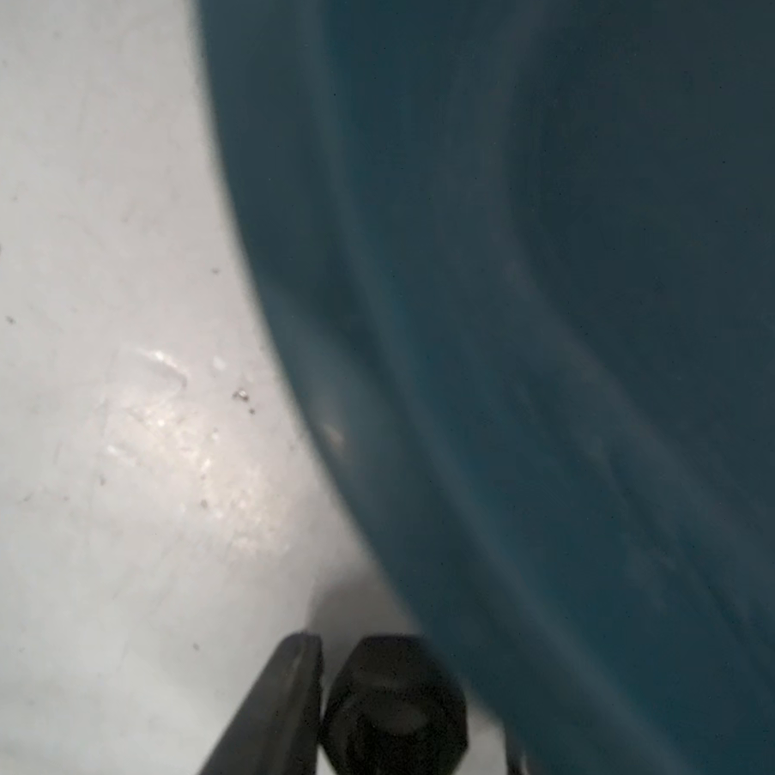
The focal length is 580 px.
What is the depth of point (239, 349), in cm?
9.3
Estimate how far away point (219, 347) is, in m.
0.093
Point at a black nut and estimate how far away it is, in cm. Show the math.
Pixel: (396, 709)
Edges: (323, 722), (466, 722)
Span in the image = 466 − 323 = 143 px
Real span ≈ 2.1 cm
Depth = focal length × real span ÷ span in the image = 580 × 2.1 ÷ 143 = 8.5 cm
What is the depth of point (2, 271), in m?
0.093
